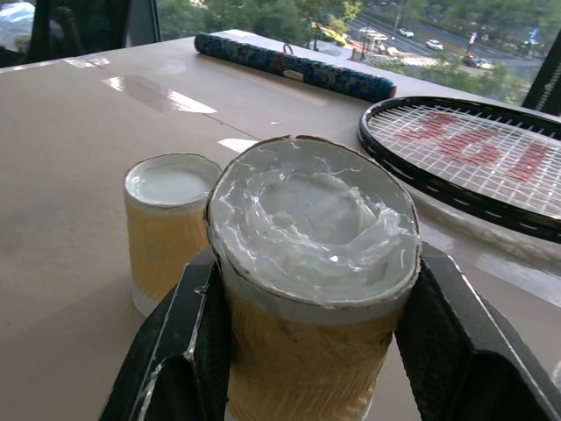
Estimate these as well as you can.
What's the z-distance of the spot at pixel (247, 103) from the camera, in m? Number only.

0.455

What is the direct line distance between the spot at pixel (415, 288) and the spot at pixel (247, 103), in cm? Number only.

41.7

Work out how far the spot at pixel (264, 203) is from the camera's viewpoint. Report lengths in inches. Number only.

3.2

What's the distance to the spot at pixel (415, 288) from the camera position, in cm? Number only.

7.4

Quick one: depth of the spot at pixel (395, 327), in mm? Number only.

79

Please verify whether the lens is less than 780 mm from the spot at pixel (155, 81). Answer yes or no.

yes

